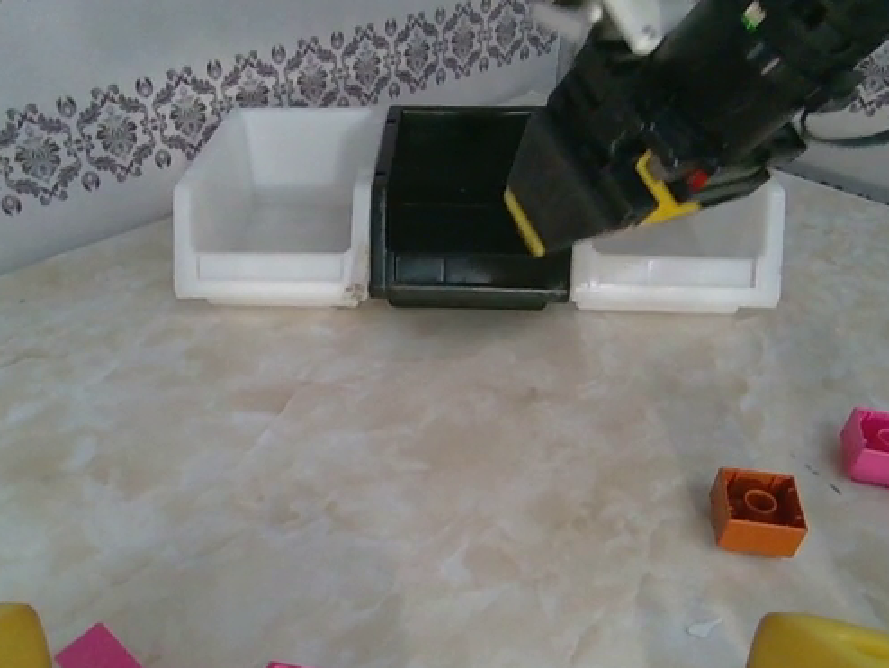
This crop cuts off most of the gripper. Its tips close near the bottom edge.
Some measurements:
Which one is less far from the gripper tips: the orange-brown lego located at [758, 517] or the black container located at [427, 260]?

The orange-brown lego.

